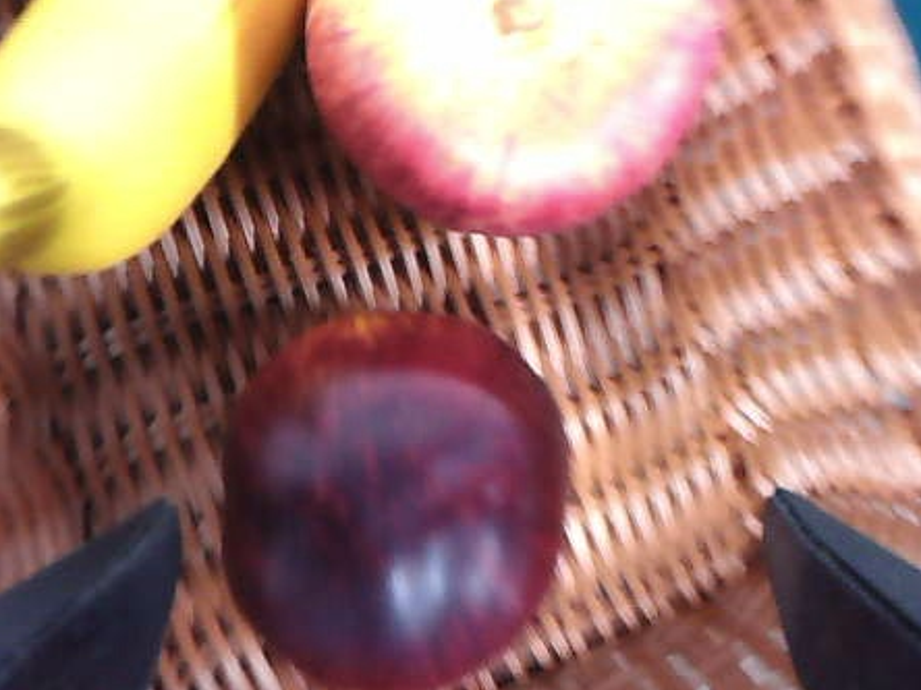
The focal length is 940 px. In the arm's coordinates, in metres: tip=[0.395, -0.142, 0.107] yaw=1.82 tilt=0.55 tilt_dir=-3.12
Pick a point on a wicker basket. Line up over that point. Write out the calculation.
Wicker basket: pixel (795, 320)
Spot straight below the gripper: (475, 517)
Error right in the picture ≈ 0.070 m
Error up in the picture ≈ 0.034 m
Picture right, in the arm's axes = (cos(yaw), sin(yaw)) = (cos(1.82), sin(1.82)) = (-0.247, 0.969)
Picture up, in the arm's axes = (-sin(yaw), cos(yaw)) = (-0.969, -0.247)
Move = error right × picture right + error up × picture up = 0.070 × (-0.247, 0.969) + 0.034 × (-0.969, -0.247) = (-0.050, 0.059) m
Target = tip + move = (0.395, -0.142) + (-0.050, 0.059) = (0.345, -0.083) m
Distance to move = √((-0.050)² + 0.059²) = 0.077 m
Lined up before the move (within 0.02 m)? 0.077 ≥ 0.02, so no
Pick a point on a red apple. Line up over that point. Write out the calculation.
Red apple: pixel (513, 13)
Spot straight below the gripper: (475, 517)
Error right in the picture ≈ 0.006 m
Error up in the picture ≈ 0.072 m
Picture right, in the arm's axes = (cos(yaw), sin(yaw)) = (cos(1.82), sin(1.82)) = (-0.247, 0.969)
Picture up, in the arm's axes = (-sin(yaw), cos(yaw)) = (-0.969, -0.247)
Move = error right × picture right + error up × picture up = 0.006 × (-0.247, 0.969) + 0.072 × (-0.969, -0.247) = (-0.071, -0.012) m
Target = tip + move = (0.395, -0.142) + (-0.071, -0.012) = (0.324, -0.154) m
Distance to move = √((-0.071)² + (-0.012)²) = 0.072 m
Lined up before the move (within 0.02 m)? 0.072 ≥ 0.02, so no
